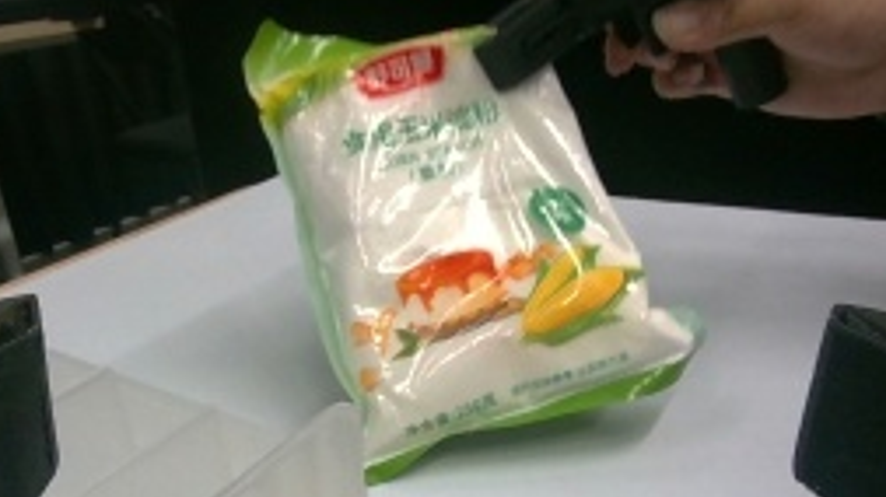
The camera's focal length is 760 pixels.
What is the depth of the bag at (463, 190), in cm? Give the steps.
Real size ~ 16.9 cm
Opposite edges: (416, 41), (536, 418)
Apparent size = sqrt((536 - 416)**2 + (418 - 41)**2) = 396 px
Depth = focal length * real size / apparent size = 760 * 16.9 / 396 = 32.4 cm
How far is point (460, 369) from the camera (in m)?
0.30
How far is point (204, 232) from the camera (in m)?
0.59
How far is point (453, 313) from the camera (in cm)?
30.5
